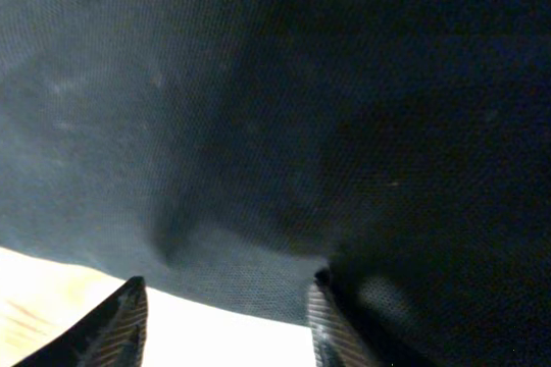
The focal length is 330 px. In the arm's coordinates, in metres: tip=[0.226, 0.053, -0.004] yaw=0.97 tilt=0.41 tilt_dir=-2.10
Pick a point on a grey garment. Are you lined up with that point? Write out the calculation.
Grey garment: at (198, 144)
Where the gripper would land: (244, 274)
Error right in the picture ≈ -0.018 m
Error up in the picture ≈ 0.040 m
Picture right, in the arm's axes = (cos(yaw), sin(yaw)) = (cos(0.97), sin(0.97)) = (0.565, 0.825)
Picture up, in the arm's axes = (-sin(yaw), cos(yaw)) = (-0.825, 0.565)
Move = error right × picture right + error up × picture up = -0.018 × (0.565, 0.825) + 0.040 × (-0.825, 0.565) = (-0.043, 0.008) m
Target = tip + move = (0.226, 0.053) + (-0.043, 0.008) = (0.183, 0.061) m
Length of the move = √((-0.043)² + 0.008²) = 0.044 m
Lined up (within 0.02 m)? 0.044 ≥ 0.02, so no
